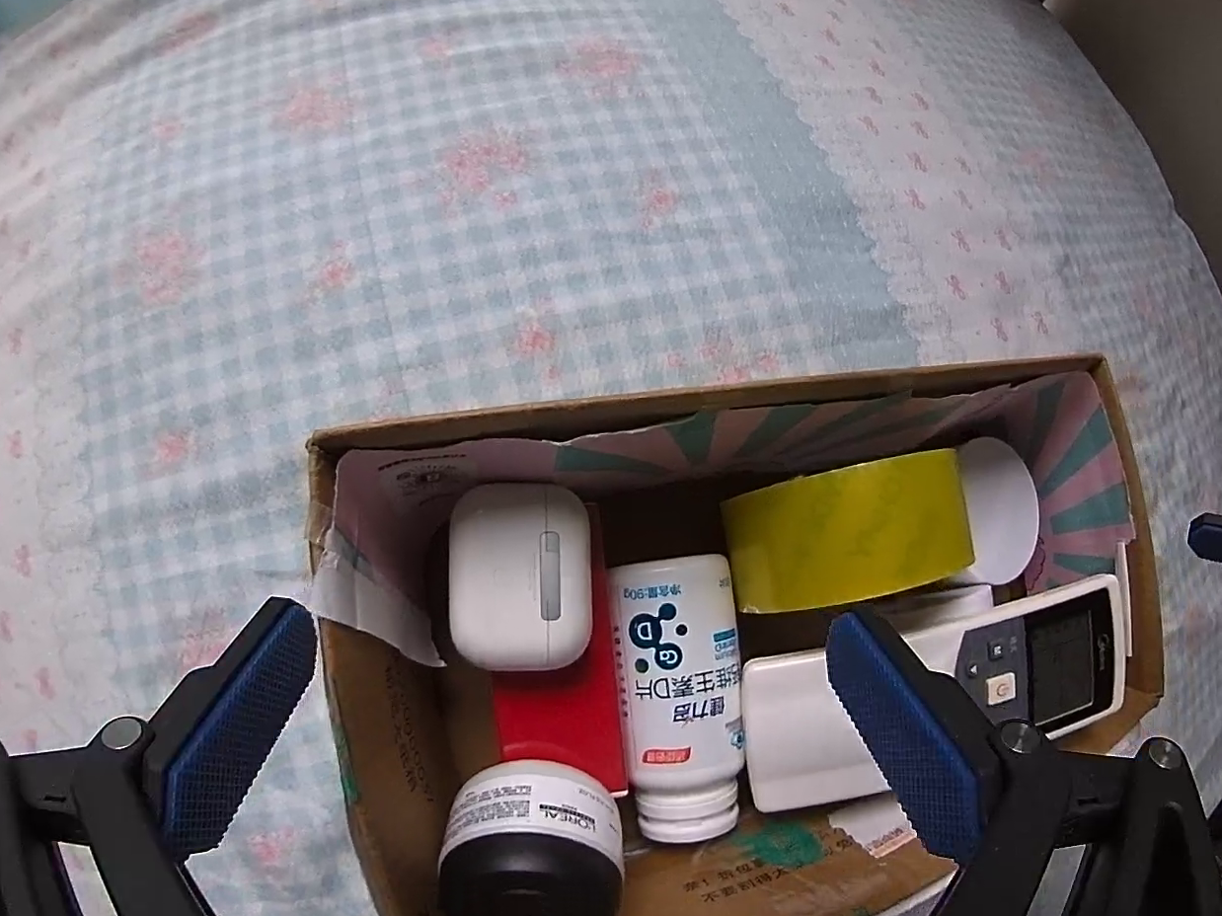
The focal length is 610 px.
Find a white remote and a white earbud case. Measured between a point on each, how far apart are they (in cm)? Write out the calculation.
White remote: at (809, 731), depth ≈ 18.0 cm
White earbud case: at (520, 579), depth ≈ 18.0 cm
Difference in the image plane ≈ 11.3 cm
Depth difference = 18.0 − 18.0 = 0.0 cm
Total distance = √(difference in the image plane² + depth difference²) = √(11.3² + 0.0²) = 11.3 cm
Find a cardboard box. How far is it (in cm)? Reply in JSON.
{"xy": [673, 415], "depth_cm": 17.0}
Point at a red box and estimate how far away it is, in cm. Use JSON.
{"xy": [563, 724], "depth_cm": 19.2}
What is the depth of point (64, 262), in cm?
24.9
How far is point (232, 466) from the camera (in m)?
0.24
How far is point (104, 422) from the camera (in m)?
0.23
